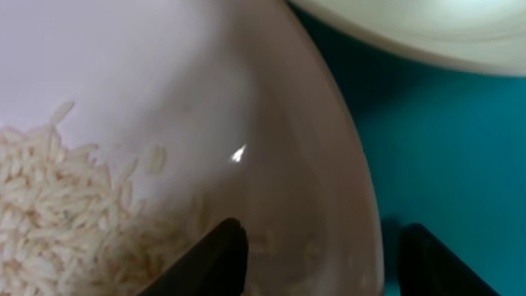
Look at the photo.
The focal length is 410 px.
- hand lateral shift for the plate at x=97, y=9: 5 centimeters left
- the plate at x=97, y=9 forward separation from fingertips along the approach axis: 2 centimeters
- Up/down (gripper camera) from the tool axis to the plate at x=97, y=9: Up
